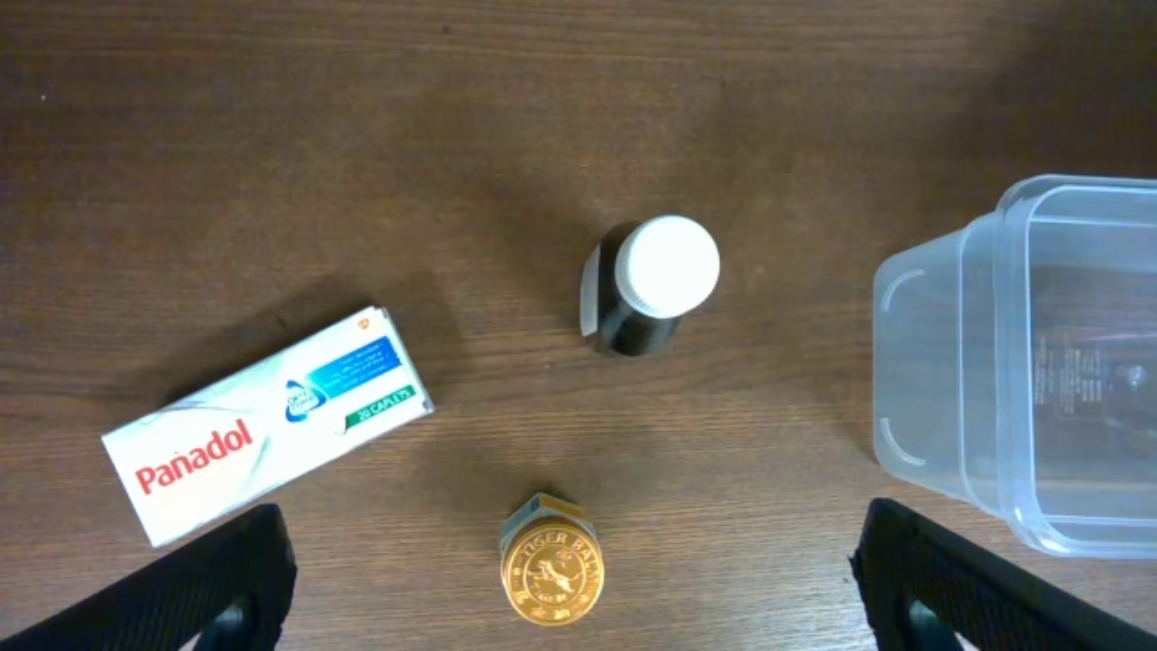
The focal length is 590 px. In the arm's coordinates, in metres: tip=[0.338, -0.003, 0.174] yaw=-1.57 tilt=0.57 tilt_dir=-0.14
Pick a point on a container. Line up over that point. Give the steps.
Container: at (1015, 326)
Going straight down, the gripper lands at: (542, 438)
Gap right in the image ≈ 0.167 m
Gap up in the image ≈ 0.047 m
Image right, in the arm's axes = (cos(yaw), sin(yaw)) = (cos(-1.57), sin(-1.57)) = (0.001, -1.000)
Image up, in the arm's axes = (-sin(yaw), cos(yaw)) = (1.000, 0.001)
Move = gap right * image right + gap up * image up = 0.167 * (0.001, -1.000) + 0.047 * (1.000, 0.001) = (0.047, -0.167) m
New position = tip + move = (0.338, -0.003) + (0.047, -0.167) = (0.385, -0.170) m
Length of the move = sqrt(0.047^2 + (-0.167)^2) = 0.173 m
Lined up before moving (within 0.02 m)? 0.173 >= 0.02, so no
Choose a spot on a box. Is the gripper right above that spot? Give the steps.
Box: at (322, 396)
Going straight down, the gripper lands at: (542, 438)
Gap right in the image ≈ -0.092 m
Gap up in the image ≈ 0.020 m
Image right, in the arm's axes = (cos(yaw), sin(yaw)) = (cos(-1.57), sin(-1.57)) = (0.001, -1.000)
Image up, in the arm's axes = (-sin(yaw), cos(yaw)) = (1.000, 0.001)
Move = gap right * image right + gap up * image up = -0.092 * (0.001, -1.000) + 0.020 * (1.000, 0.001) = (0.020, 0.092) m
New position = tip + move = (0.338, -0.003) + (0.020, 0.092) = (0.358, 0.089) m
Length of the move = sqrt(0.020^2 + 0.092^2) = 0.094 m
Lined up (within 0.02 m)? 0.094 >= 0.02, so no
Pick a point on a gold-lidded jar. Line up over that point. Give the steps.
Gold-lidded jar: at (552, 554)
Going straight down, the gripper lands at: (542, 438)
Gap right in the image ≈ 0.003 m
Gap up in the image ≈ -0.039 m
Image right, in the arm's axes = (cos(yaw), sin(yaw)) = (cos(-1.57), sin(-1.57)) = (0.001, -1.000)
Image up, in the arm's axes = (-sin(yaw), cos(yaw)) = (1.000, 0.001)
Move = gap right * image right + gap up * image up = 0.003 * (0.001, -1.000) + (-0.039) * (1.000, 0.001) = (-0.039, -0.003) m
New position = tip + move = (0.338, -0.003) + (-0.039, -0.003) = (0.299, -0.006) m
Length of the move = sqrt((-0.039)^2 + (-0.003)^2) = 0.039 m
Lined up before moving (within 0.02 m)? 0.039 >= 0.02, so no
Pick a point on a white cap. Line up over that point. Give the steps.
White cap: at (669, 254)
Going straight down, the gripper lands at: (542, 438)
Gap right in the image ≈ 0.034 m
Gap up in the image ≈ 0.065 m
Image right, in the arm's axes = (cos(yaw), sin(yaw)) = (cos(-1.57), sin(-1.57)) = (0.001, -1.000)
Image up, in the arm's axes = (-sin(yaw), cos(yaw)) = (1.000, 0.001)
Move = gap right * image right + gap up * image up = 0.034 * (0.001, -1.000) + 0.065 * (1.000, 0.001) = (0.065, -0.034) m
New position = tip + move = (0.338, -0.003) + (0.065, -0.034) = (0.403, -0.037) m
Length of the move = sqrt(0.065^2 + (-0.034)^2) = 0.073 m
Lined up before moving (within 0.02 m)? 0.073 >= 0.02, so no
